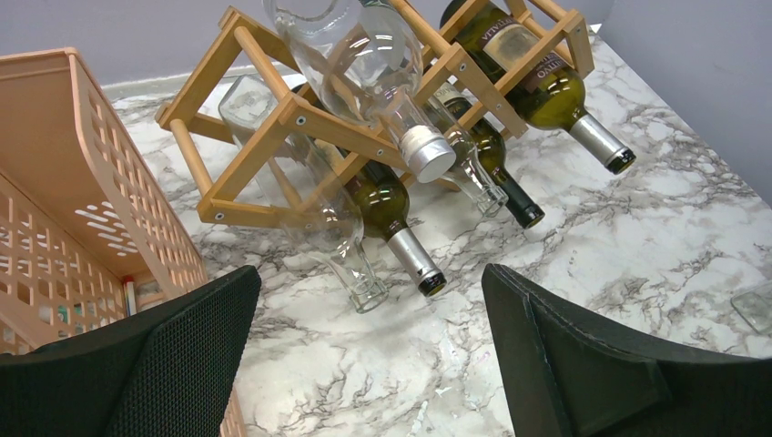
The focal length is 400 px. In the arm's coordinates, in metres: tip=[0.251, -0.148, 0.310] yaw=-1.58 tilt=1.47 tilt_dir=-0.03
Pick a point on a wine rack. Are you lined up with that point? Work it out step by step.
Wine rack: pixel (245, 36)
Going straight down, the gripper lands at: (342, 408)
Offset right in the picture ≈ -0.101 m
Offset up in the picture ≈ 0.237 m
Picture right, in the arm's axes = (cos(yaw), sin(yaw)) = (cos(-1.58), sin(-1.58)) = (-0.009, -1.000)
Picture up, in the arm's axes = (-sin(yaw), cos(yaw)) = (1.000, -0.009)
Move = offset right * picture right + offset up * picture up = -0.101 * (-0.009, -1.000) + 0.237 * (1.000, -0.009) = (0.238, 0.099) m
Goal = tip + move = (0.251, -0.148) + (0.238, 0.099) = (0.489, -0.049) m
Length of the move = sqrt(0.238^2 + 0.099^2) = 0.258 m
Lined up (within 0.02 m)? 0.258 >= 0.02, so no
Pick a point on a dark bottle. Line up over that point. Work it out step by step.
Dark bottle: pixel (545, 99)
Going straight down, the gripper lands at: (342, 408)
Offset right in the picture ≈ 0.200 m
Offset up in the picture ≈ 0.285 m
Picture right, in the arm's axes = (cos(yaw), sin(yaw)) = (cos(-1.58), sin(-1.58)) = (-0.009, -1.000)
Picture up, in the arm's axes = (-sin(yaw), cos(yaw)) = (1.000, -0.009)
Move = offset right * picture right + offset up * picture up = 0.200 * (-0.009, -1.000) + 0.285 * (1.000, -0.009) = (0.283, -0.203) m
Goal = tip + move = (0.251, -0.148) + (0.283, -0.203) = (0.534, -0.351) m
Length of the move = sqrt(0.283^2 + (-0.203)^2) = 0.348 m
Lined up to begin with (within 0.02 m)? 0.348 >= 0.02, so no
